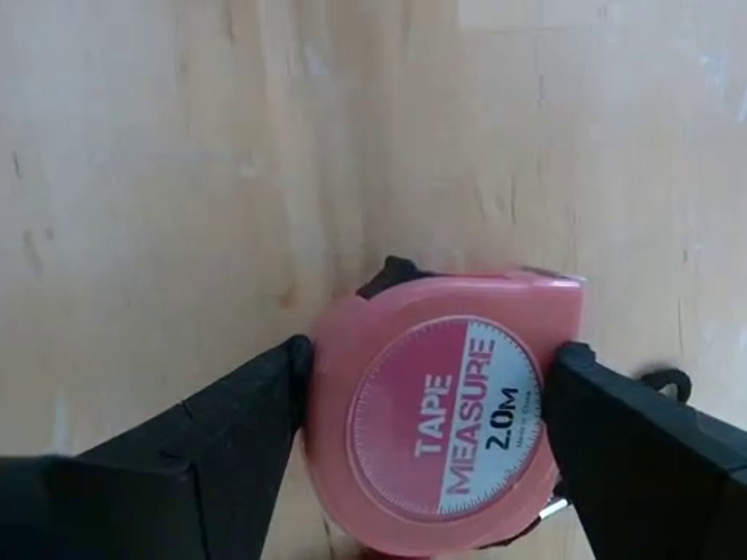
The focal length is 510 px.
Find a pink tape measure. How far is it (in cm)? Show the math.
Pixel: (428, 456)
Edges: (311, 398), (540, 419)
Size in the image = sqrt((540 - 311)**2 + (419 - 398)**2) = 230 px
Actual size ~ 4.6 cm
Depth = focal length * actual size / size in the image = 510 * 4.6 / 230 = 10.2 cm
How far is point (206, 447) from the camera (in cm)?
6.2
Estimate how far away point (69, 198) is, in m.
0.09
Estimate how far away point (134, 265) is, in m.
0.09
